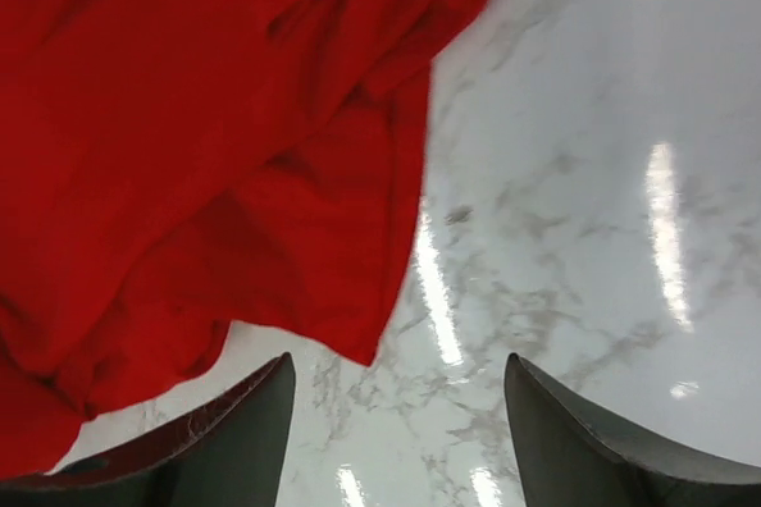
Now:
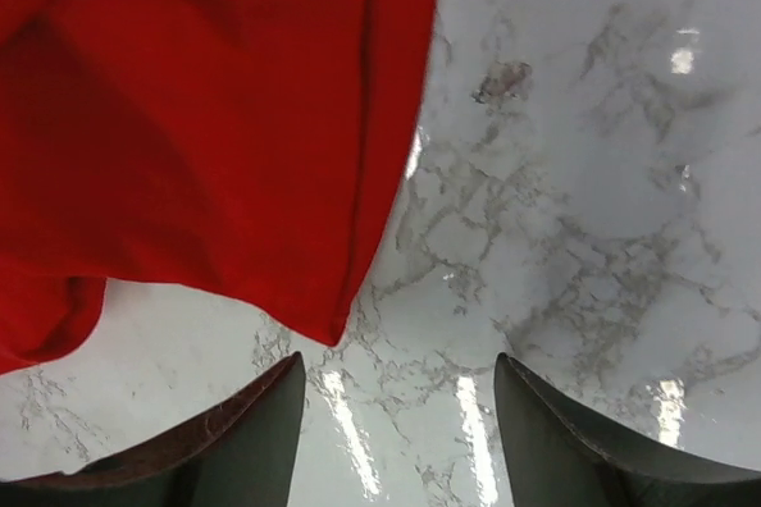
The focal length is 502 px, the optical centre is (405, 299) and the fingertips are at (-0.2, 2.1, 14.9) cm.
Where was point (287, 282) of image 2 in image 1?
[341, 324]
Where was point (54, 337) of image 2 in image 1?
[197, 362]
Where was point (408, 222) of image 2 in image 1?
[412, 288]
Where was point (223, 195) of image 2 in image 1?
[307, 272]
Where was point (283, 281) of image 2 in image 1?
[339, 323]
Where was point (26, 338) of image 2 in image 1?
[183, 361]
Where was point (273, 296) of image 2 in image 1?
[332, 333]
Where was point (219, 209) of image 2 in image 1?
[304, 280]
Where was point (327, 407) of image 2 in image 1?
[362, 415]
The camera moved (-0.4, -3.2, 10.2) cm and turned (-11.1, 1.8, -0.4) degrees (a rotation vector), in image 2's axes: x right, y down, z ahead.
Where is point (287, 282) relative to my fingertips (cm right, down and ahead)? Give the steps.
In image 1: (341, 324)
Lens distortion: small
Without the rotation = (341, 324) rotated by (11.1, -1.8, 0.4) degrees = (324, 226)
Disparity in y = 226 − 282 = -56 px
Pixels from centre = 226 − 299 = -73 px
Depth = (focal length × move down − pixels from centre × move ahead) ÷ disparity = (502 × (-3.2) − (-73) × 10.2) ÷ (-56) = (-1606.4 − (-744.6)) ÷ (-56) = -861.8 ÷ (-56) = 15.4 cm
Right of the camera = (x − centre x) × depth ÷ focal length = (287 − 405) × 15.4 ÷ 502 = -3.6 cm
Down from the camera = (y − centre y) × depth ÷ focal length = (282 − 299) × 15.4 ÷ 502 = -0.5 cm
Offset = (right, down, depth) − fingertips = (-3.6, -0.5, 15.4) − (-0.2, 2.1, 14.9) = (-3.4, -2.6, 0.5) cm
Between the fingers? no
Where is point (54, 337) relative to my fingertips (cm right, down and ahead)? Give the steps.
In image 1: (197, 362)
Lens distortion: small
Without the rotation = (197, 362) rotated by (11.1, -1.8, 0.4) degrees = (179, 263)
Disparity in x = 179 − 54 = 125 px
Pixels from centre = 179 − 405 = -226 px
Depth = (focal length × move right − pixels from centre × move ahead) ÷ disparity = (502 × (-0.4) − (-226) × 10.2) ÷ 125 = (-200.8 − (-2305.2)) ÷ 125 = 2104.4 ÷ 125 = 16.8 cm
Right of the camera ≈ -11.9 cm
Down from the camera ≈ 1.3 cm
Offset = (right, down, depth) − fingertips = (-11.9, 1.3, 16.8) − (-0.2, 2.1, 14.9) = (-11.7, -0.8, 1.9) cm
Between the fingers? no
